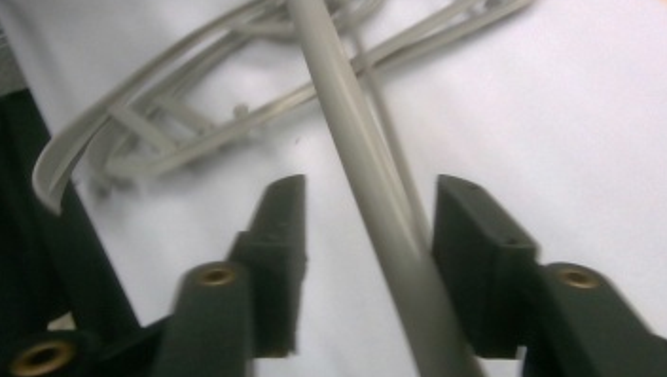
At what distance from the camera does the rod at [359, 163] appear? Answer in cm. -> 12.2 cm
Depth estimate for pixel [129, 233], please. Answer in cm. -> 24.4 cm
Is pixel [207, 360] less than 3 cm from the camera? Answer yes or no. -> no
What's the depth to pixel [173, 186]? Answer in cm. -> 26.0 cm
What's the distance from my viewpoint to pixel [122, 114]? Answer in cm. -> 26.1 cm
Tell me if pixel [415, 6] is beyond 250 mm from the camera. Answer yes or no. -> yes
